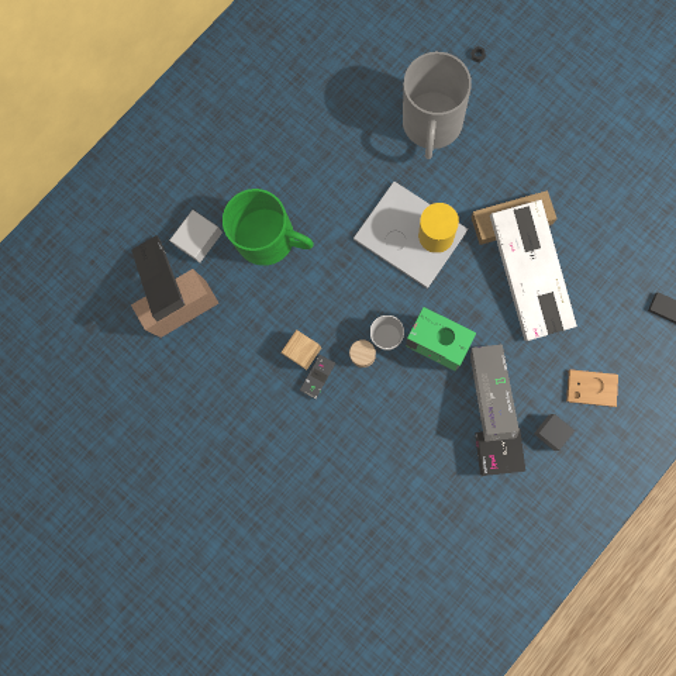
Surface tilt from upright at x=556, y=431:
90 degrees
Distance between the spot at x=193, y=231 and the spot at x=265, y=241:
10.1 centimetres
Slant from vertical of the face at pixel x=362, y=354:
89 degrees
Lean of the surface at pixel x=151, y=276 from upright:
51 degrees
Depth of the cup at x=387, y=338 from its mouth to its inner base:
4.3 centimetres
